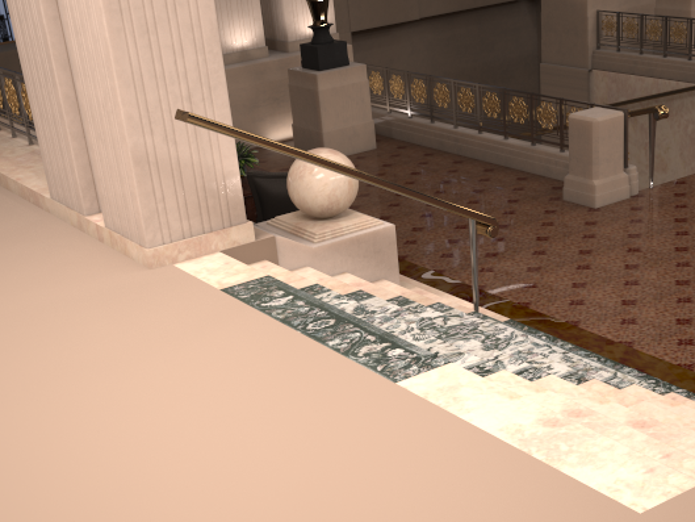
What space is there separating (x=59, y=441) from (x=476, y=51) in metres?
21.1

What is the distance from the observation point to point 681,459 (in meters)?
4.69

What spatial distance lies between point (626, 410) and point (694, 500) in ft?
4.31

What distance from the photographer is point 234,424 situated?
16.8 ft

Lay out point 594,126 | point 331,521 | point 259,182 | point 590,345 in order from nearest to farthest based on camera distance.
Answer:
point 331,521
point 590,345
point 259,182
point 594,126

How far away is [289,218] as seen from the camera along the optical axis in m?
8.43

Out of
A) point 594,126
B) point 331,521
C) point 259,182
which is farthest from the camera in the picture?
point 594,126

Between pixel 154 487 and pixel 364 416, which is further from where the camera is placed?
pixel 364 416

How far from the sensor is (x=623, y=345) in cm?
787

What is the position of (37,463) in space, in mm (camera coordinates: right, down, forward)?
(-1330, 864, 4940)

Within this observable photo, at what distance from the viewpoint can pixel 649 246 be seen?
9723mm

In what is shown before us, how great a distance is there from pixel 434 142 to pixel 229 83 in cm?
257

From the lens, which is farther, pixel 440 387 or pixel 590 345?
pixel 590 345

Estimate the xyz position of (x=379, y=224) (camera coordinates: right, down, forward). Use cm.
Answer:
(22, -25, 823)

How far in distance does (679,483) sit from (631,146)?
43.1ft

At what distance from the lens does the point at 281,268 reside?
24.6 feet

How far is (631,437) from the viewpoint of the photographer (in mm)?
4910

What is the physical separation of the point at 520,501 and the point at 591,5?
543 inches

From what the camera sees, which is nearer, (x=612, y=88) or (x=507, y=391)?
(x=507, y=391)

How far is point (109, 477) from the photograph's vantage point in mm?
4747

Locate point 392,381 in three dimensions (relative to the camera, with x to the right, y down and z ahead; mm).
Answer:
(207, 560, 5365)

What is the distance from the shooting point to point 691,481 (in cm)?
424

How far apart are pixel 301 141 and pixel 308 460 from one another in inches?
373
